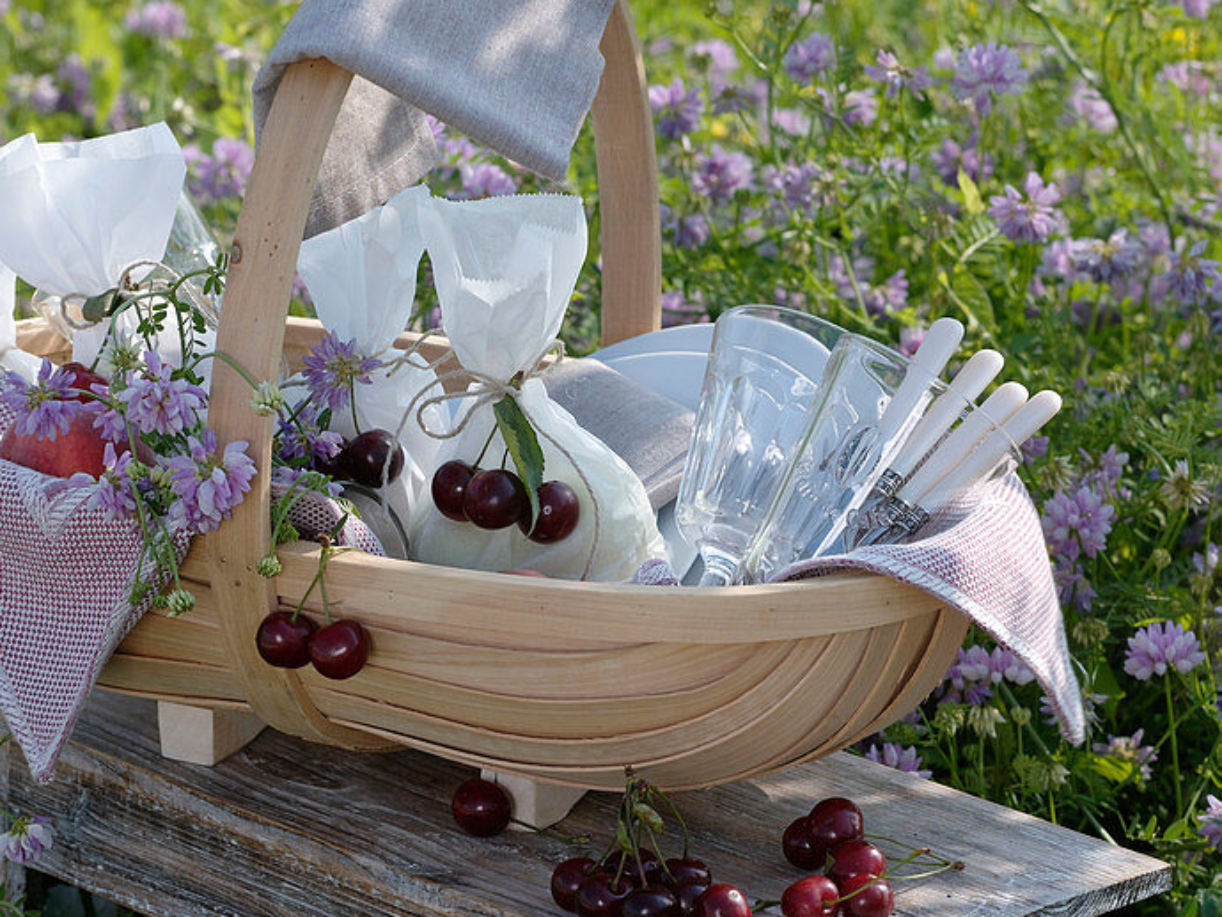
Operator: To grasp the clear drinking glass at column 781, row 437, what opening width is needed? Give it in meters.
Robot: 0.08 m
